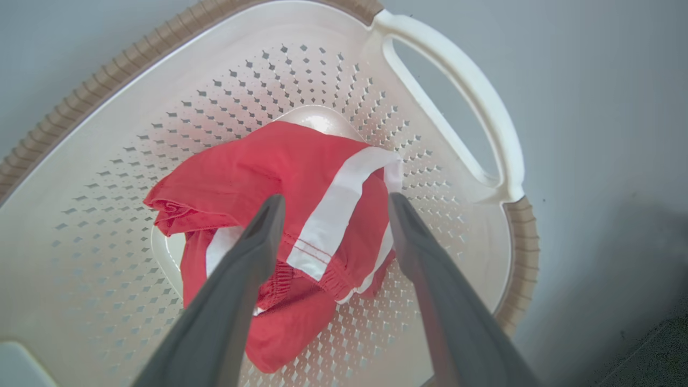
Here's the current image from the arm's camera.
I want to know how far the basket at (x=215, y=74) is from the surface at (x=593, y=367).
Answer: 0.509 metres.
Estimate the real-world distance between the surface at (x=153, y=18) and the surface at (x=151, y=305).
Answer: 0.233 metres.
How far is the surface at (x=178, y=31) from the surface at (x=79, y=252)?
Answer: 0.187 metres.
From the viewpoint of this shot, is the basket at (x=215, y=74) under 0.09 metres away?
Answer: No.
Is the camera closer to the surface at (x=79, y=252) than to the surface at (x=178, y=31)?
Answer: No.
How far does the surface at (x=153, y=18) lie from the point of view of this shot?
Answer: 0.175 metres.
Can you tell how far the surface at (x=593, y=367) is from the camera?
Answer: 0.305 metres.
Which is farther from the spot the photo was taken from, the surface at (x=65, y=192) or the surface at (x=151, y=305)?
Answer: The surface at (x=151, y=305).
